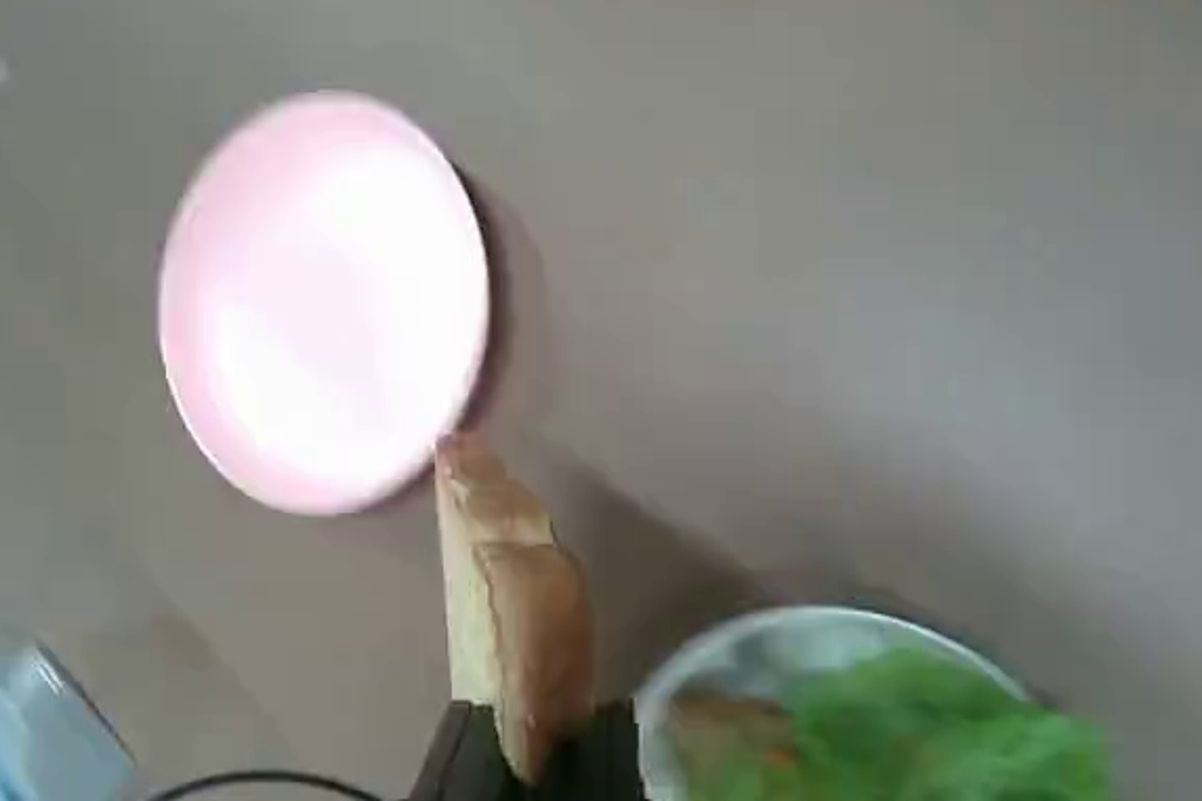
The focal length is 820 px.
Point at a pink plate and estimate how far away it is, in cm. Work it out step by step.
Pixel: (322, 263)
Endpoints: (323, 93), (323, 514)
Size in pixels = 514 - 93 = 421 px
Physical size ≈ 20.3 cm
Depth = focal length × physical size / size in pixels = 820 × 20.3 / 421 = 39.5 cm
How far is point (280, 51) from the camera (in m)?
0.429
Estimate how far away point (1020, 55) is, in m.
0.299
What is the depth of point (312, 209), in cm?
41.8
